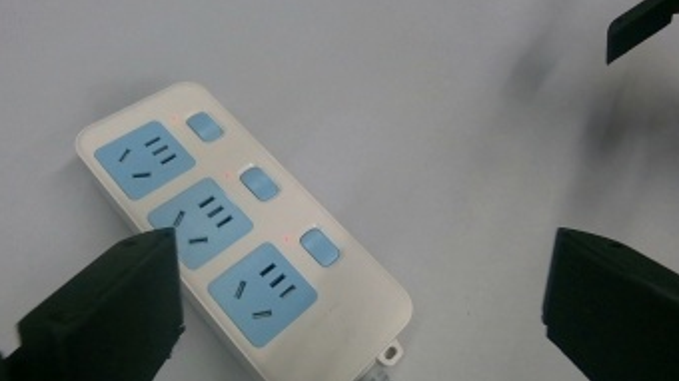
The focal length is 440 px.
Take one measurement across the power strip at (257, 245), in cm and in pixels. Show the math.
Real span ≈ 16.5 cm
Edge pixels: (138, 102), (363, 372)
Span in pixels = √((363 - 138)² + (372 - 102)²) = 351 px
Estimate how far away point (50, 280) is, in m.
0.20
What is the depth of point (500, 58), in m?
0.33
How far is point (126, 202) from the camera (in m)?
0.19
